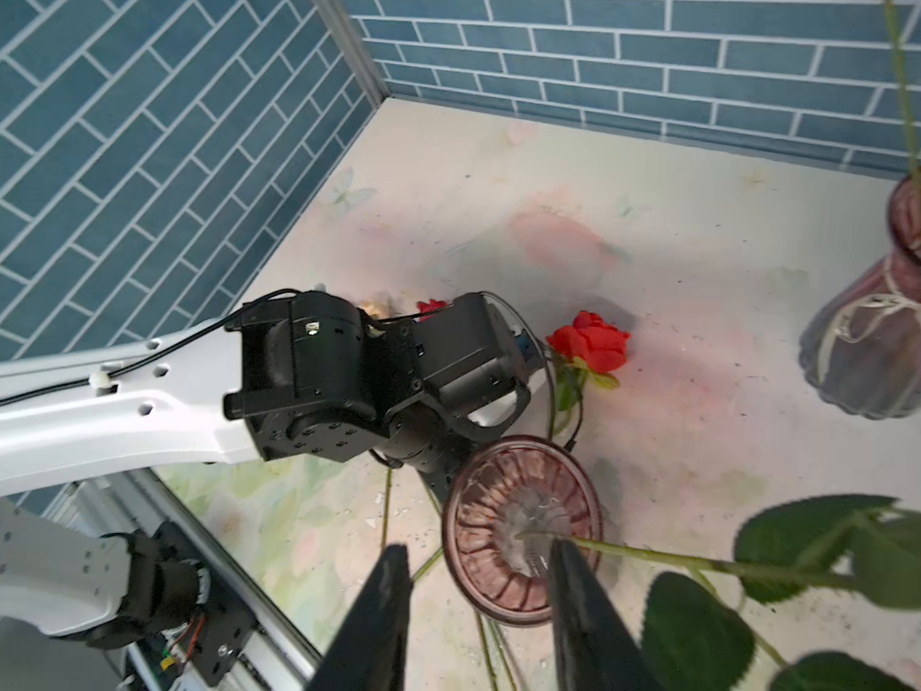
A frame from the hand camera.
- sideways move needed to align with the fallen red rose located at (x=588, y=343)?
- right by 12.6 cm
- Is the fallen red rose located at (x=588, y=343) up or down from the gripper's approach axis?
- down
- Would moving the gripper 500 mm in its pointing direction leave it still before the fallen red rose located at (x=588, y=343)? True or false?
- false
